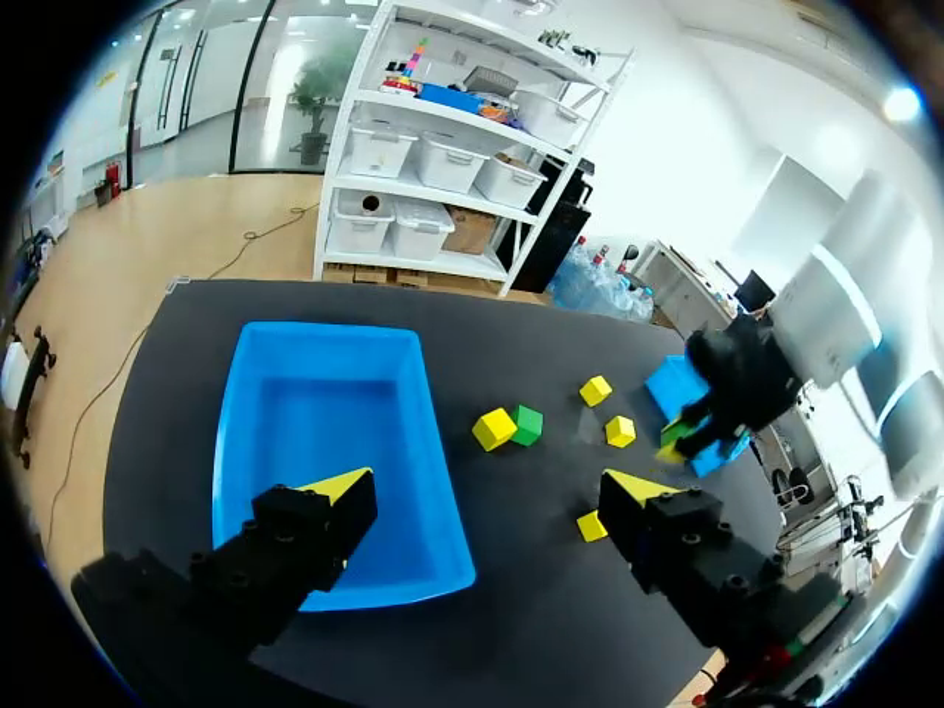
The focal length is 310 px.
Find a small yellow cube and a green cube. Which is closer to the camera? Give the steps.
Small yellow cube: at (621, 431), depth ~ 38.2 cm
Green cube: at (528, 421), depth ~ 33.5 cm
Comparison: 33.5 < 38.2
Answer: green cube
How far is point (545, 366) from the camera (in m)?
0.45
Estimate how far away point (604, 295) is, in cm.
173.4
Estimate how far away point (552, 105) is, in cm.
104.7
